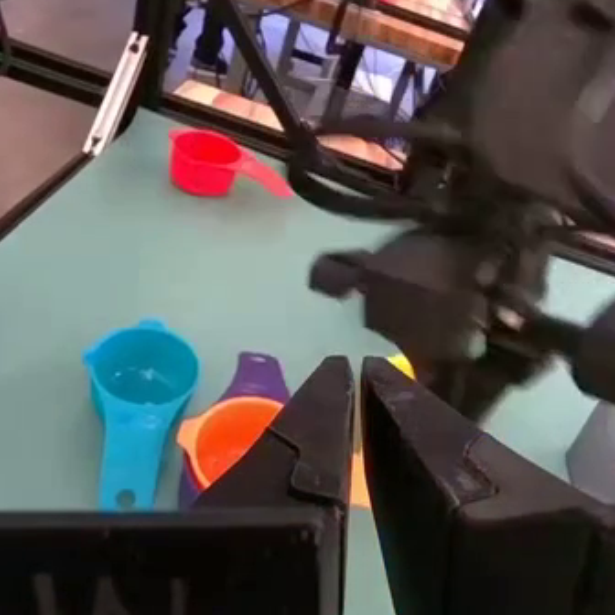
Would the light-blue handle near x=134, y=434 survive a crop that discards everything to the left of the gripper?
no
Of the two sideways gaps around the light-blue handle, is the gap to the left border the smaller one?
yes
